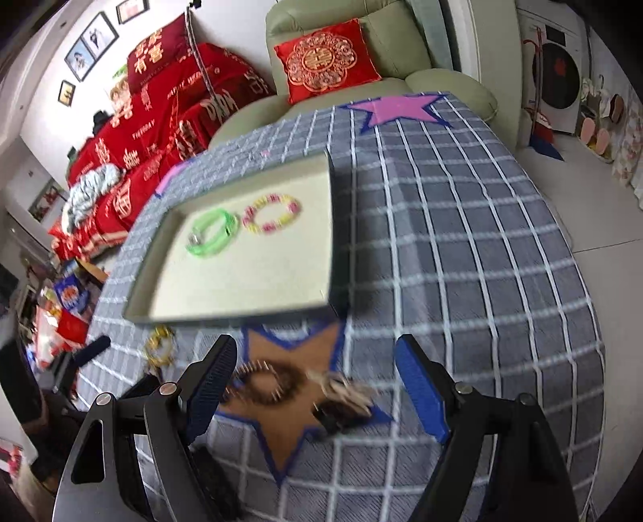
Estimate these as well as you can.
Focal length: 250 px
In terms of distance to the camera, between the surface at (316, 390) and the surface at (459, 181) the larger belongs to the surface at (459, 181).
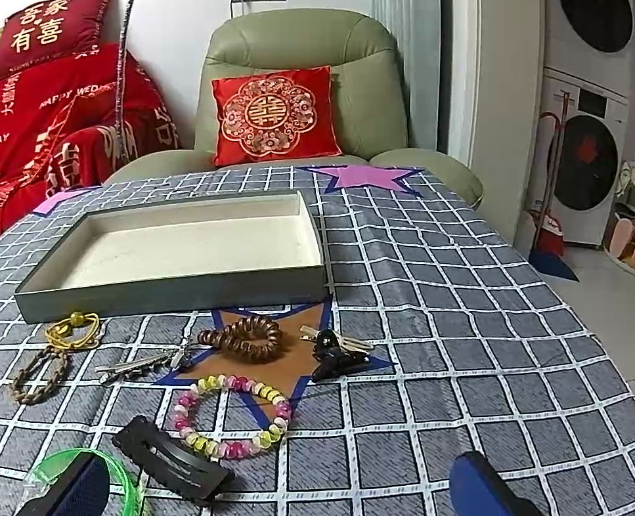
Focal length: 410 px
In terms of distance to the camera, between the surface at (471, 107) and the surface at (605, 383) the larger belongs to the surface at (471, 107).
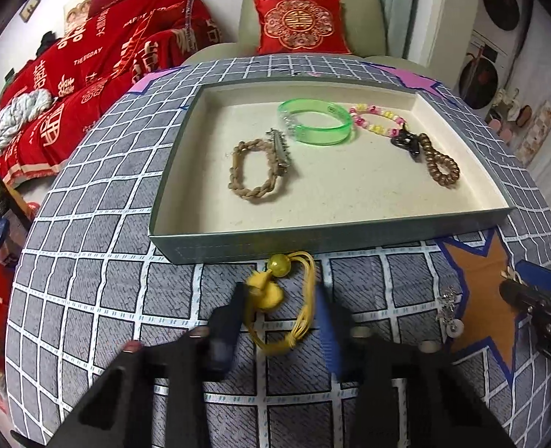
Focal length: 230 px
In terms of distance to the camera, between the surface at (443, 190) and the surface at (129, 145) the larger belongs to the surface at (129, 145).
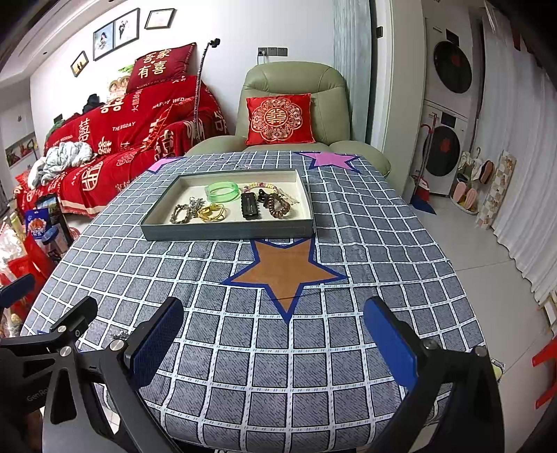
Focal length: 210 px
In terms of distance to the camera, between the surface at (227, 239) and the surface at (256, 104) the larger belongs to the surface at (256, 104).
